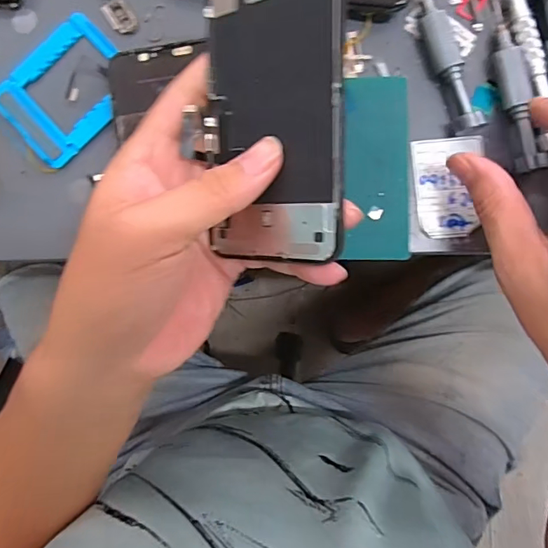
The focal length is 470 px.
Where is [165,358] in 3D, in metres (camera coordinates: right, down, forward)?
(-0.054, 0.039, 0.225)

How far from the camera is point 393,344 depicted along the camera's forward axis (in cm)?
57.3

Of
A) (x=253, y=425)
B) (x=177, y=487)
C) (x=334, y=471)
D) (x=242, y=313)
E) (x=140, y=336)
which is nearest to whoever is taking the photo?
(x=140, y=336)

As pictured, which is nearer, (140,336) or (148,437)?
(140,336)

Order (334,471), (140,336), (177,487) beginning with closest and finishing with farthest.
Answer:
(140,336) < (177,487) < (334,471)

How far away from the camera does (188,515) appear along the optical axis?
0.296 meters

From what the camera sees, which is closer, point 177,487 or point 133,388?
point 133,388

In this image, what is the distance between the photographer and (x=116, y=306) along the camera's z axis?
7.55 inches

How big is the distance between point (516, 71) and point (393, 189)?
99 millimetres

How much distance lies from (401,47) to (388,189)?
3.73 inches

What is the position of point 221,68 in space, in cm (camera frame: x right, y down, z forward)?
(-2.7, -10.1, 22.3)

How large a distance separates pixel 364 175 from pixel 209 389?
0.365m

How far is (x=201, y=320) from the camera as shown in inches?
9.15

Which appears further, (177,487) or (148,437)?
(148,437)

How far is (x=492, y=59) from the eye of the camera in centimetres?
28.9

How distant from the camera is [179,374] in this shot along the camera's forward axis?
1.861 ft

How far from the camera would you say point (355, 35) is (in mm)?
292

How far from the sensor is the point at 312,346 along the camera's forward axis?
1.001m

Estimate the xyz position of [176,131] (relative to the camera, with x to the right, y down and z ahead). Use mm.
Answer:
(-48, -69, 218)

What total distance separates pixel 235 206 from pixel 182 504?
8.19 inches

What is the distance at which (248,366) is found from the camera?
3.387ft

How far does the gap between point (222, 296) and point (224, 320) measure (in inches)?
30.90

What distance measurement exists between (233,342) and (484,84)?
78.6 centimetres
